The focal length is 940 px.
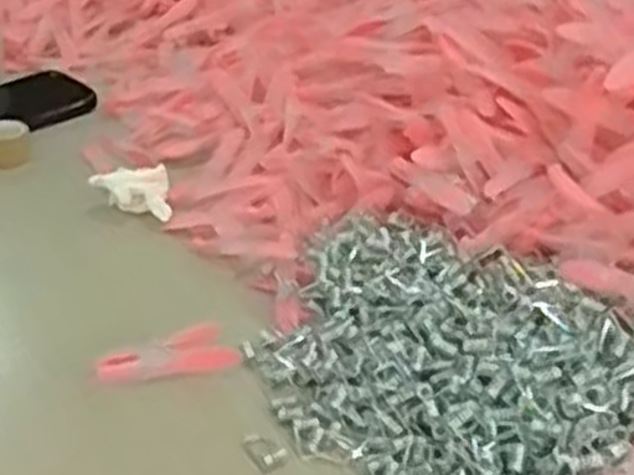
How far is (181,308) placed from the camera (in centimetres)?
55.7

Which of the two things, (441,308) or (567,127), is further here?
(567,127)

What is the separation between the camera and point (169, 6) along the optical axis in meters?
0.932

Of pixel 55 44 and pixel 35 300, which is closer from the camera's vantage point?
pixel 35 300

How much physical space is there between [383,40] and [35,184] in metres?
0.278

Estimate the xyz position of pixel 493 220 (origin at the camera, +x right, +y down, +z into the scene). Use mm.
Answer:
(99, -9, 567)

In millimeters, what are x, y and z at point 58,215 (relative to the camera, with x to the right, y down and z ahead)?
(-180, -16, 643)

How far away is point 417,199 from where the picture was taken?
585mm

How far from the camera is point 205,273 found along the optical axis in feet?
1.977

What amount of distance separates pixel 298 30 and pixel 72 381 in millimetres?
413

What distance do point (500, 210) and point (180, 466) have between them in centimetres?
24.0

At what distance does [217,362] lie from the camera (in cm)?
52.5

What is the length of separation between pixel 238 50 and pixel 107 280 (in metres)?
0.296

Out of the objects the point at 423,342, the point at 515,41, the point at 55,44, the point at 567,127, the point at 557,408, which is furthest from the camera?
the point at 55,44

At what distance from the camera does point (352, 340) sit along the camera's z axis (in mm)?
529

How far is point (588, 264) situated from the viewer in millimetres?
533

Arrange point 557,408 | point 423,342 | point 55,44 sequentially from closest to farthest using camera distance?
1. point 557,408
2. point 423,342
3. point 55,44

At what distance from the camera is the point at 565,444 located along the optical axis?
1.485ft

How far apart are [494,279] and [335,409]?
119mm

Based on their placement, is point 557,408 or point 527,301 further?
point 527,301

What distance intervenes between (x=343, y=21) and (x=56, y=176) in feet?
0.907

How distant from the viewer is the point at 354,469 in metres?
0.475

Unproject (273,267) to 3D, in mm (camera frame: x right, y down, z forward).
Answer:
(-28, 19, 605)
